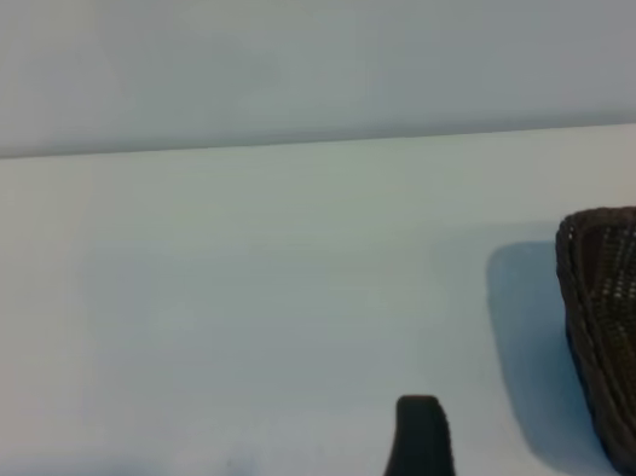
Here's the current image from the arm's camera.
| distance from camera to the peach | Not visible |
